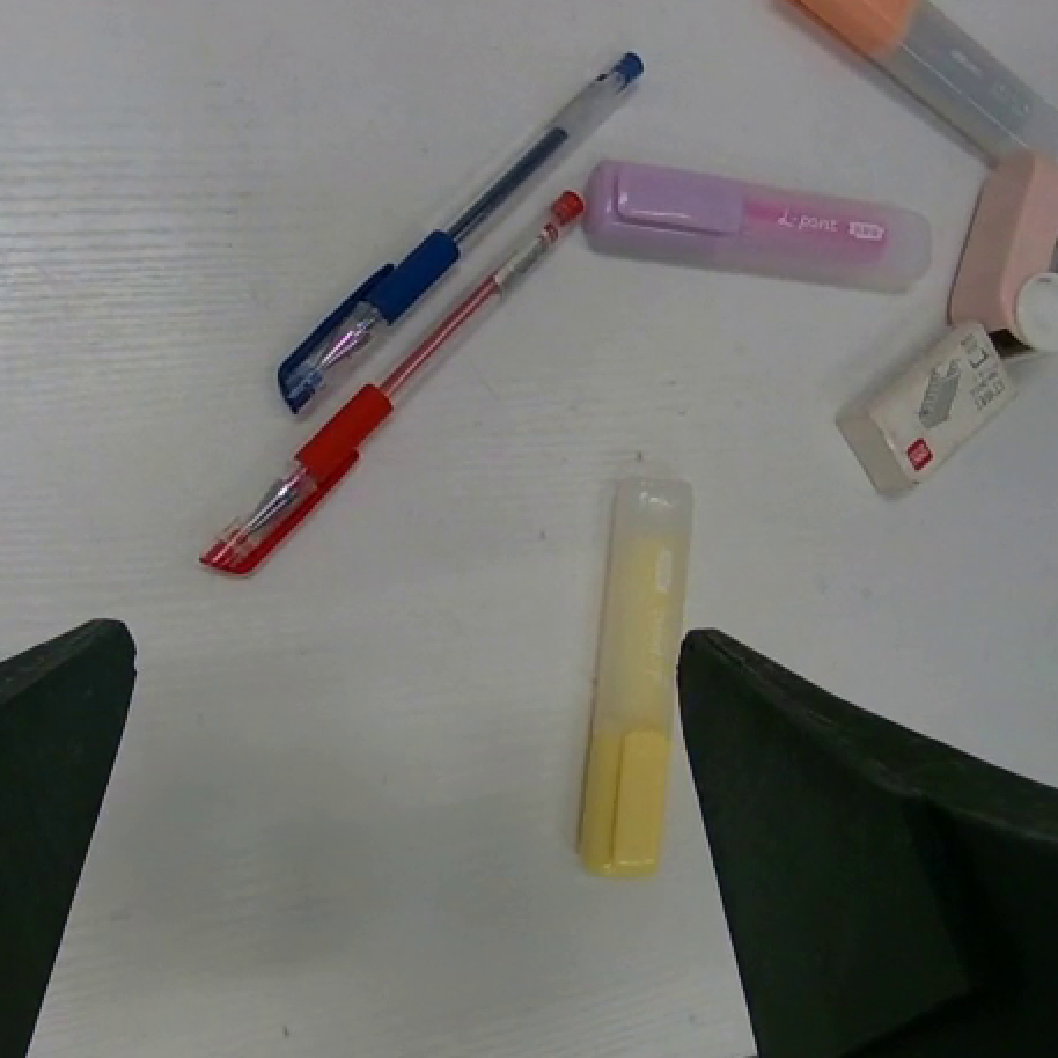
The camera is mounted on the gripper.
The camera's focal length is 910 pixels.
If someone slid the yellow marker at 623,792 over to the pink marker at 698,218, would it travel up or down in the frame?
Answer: up
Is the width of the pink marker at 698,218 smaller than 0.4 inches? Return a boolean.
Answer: false
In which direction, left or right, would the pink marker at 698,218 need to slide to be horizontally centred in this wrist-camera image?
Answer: left
